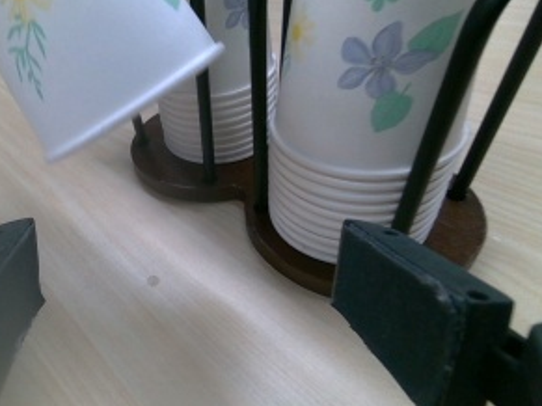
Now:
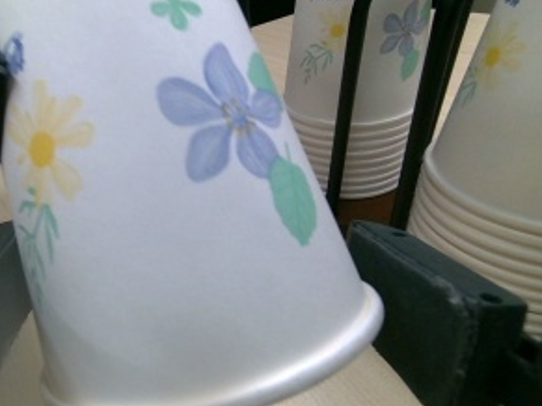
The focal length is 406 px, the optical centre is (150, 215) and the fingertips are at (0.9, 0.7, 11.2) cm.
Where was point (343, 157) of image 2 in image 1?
[210, 126]
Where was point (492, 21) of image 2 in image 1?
[292, 1]
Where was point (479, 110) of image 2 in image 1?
[296, 80]
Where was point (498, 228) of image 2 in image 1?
[330, 180]
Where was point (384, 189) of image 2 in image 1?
[245, 154]
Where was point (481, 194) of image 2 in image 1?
[311, 155]
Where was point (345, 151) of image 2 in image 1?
[211, 121]
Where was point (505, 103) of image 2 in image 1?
[311, 72]
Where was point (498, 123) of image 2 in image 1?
[309, 92]
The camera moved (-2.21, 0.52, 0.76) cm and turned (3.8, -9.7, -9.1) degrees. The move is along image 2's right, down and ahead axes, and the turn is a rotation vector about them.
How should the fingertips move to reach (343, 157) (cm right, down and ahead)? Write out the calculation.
Match in image 1: (210, 126)
Lens distortion: small
Without the rotation = (210, 126) rotated by (-3.8, 9.7, 9.1) degrees = (293, 167)
Parallax in x = 293 - 343 = -50 px
Pixels from centre = 293 - 150 = 143 px
Depth = (focal length * move right - pixels from centre * move ahead) / parallax = (406 * (-2.21) - 143 * 0.76) / (-50) = (-897.26 - 108.68) / (-50) = -1005.94 / (-50) = 20.1 cm
Right of the camera = (x - centre x) * depth / focal length = (343 - 150) * 20.1 / 406 = 9.6 cm
Down from the camera = (y - centre y) * depth / focal length = (157 - 215) * 20.1 / 406 = -2.9 cm
From the fingertips = (right, down, depth) - fingertips = (9.6, -2.9, 20.1) - (0.9, 0.7, 11.2) = (8.7, -3.6, 8.9) cm
Between the fingers? no
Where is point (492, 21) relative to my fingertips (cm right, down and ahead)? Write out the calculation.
Match in image 1: (292, 1)
Lens distortion: small
Without the rotation = (292, 1) rotated by (-3.8, 9.7, 9.1) degrees = (401, 50)
Parallax in x = 401 - 492 = -91 px
Pixels from centre = 401 - 150 = 251 px
Depth = (focal length * move right - pixels from centre * move ahead) / parallax = (406 * (-2.21) - 251 * 0.76) / (-91) = (-897.26 - 190.76) / (-91) = -1088.02 / (-91) = 12.0 cm
Right of the camera = (x - centre x) * depth / focal length = (492 - 150) * 12.0 / 406 = 10.1 cm
Down from the camera = (y - centre y) * depth / focal length = (21 - 215) * 12.0 / 406 = -5.7 cm
From the fingertips = (right, down, depth) - fingertips = (10.1, -5.7, 12.0) - (0.9, 0.7, 11.2) = (9.2, -6.4, 0.8) cm
Between the fingers? no
